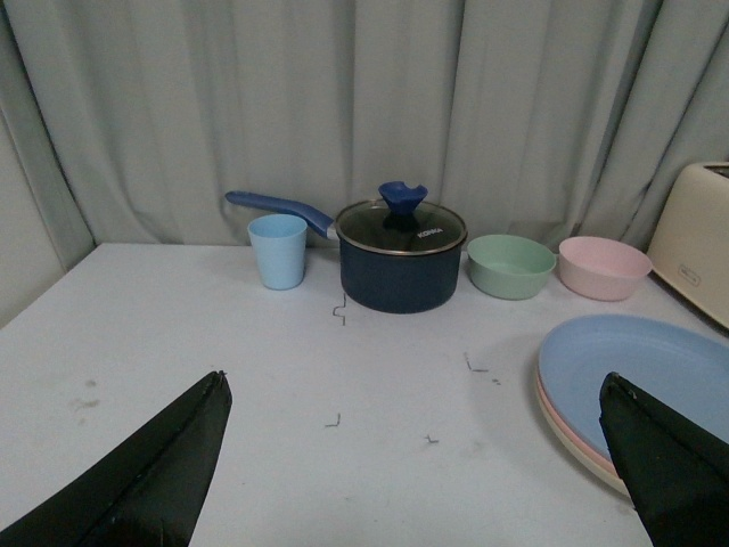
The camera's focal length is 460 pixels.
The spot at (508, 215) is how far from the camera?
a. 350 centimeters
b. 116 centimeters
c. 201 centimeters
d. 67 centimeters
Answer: d
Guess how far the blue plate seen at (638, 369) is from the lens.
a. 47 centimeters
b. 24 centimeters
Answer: a
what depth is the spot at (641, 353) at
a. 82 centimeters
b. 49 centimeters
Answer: b
